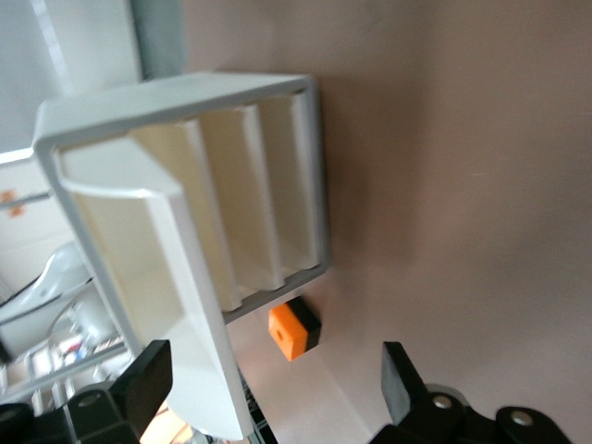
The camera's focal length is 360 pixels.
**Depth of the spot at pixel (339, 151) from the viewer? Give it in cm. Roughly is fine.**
Approximately 43 cm.

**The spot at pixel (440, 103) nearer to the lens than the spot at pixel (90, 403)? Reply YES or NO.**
NO

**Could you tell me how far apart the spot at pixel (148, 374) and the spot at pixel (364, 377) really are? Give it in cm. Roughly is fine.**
Straight line: 50 cm.

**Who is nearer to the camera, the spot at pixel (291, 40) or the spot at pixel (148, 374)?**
Should be the spot at pixel (148, 374).

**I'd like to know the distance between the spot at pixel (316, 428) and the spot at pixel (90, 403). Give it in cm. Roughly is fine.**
That's roughly 87 cm.

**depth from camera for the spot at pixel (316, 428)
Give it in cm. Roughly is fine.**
I'd estimate 85 cm.

